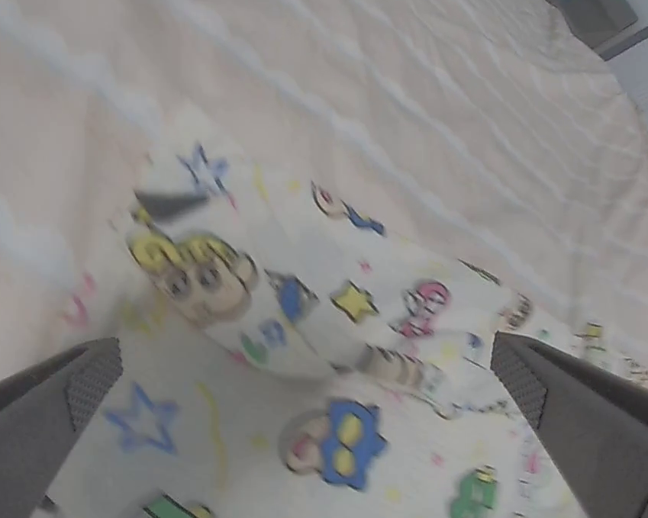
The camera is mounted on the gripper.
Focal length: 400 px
> What is the true 3D distance from the spot at pixel (546, 255) to the spot at pixel (136, 293) (centimetres)? A rough figure will do. Digits only.
40
> Camera-wise, the spot at pixel (475, 349) or the spot at pixel (136, 293), which is closer?
spot at pixel (136, 293)
> How much is the distance from the spot at pixel (11, 206) to the spot at pixel (475, 349) (centimetres)? A rough figure will do. Digits only.
26
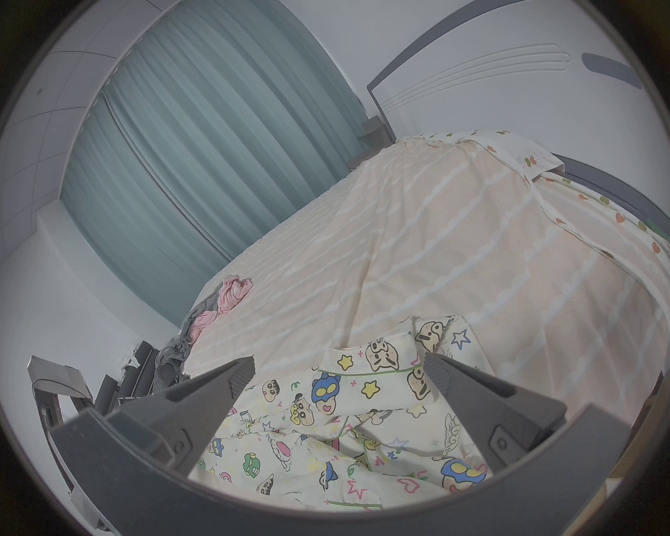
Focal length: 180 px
> What is the true 3D distance from the spot at pixel (343, 317) to the spot at pixel (391, 340) (centimetres)? A rough figure will do. Digits only.
14
> Camera-wise, the spot at pixel (391, 340) or the spot at pixel (208, 289), which is closer?
spot at pixel (391, 340)
> How much is the distance from the spot at pixel (421, 332) to the spot at pixel (381, 319) (centimetres)? A rough figure will do. Digits only.
8
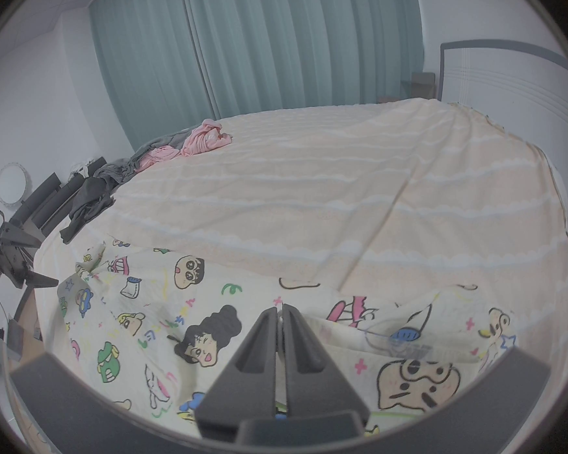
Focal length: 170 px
> What is the true 3D distance from the spot at pixel (249, 155) to the spot at pixel (178, 246) (centimetres)? A rough figure will do. Digits only.
29
> Camera-wise, the spot at pixel (355, 321) or the spot at pixel (398, 155), which is closer?
spot at pixel (355, 321)
> How much is the distance from the spot at pixel (284, 89) to the spot at pixel (366, 116) (centimetres)? A rough figure will do. Digits only.
88
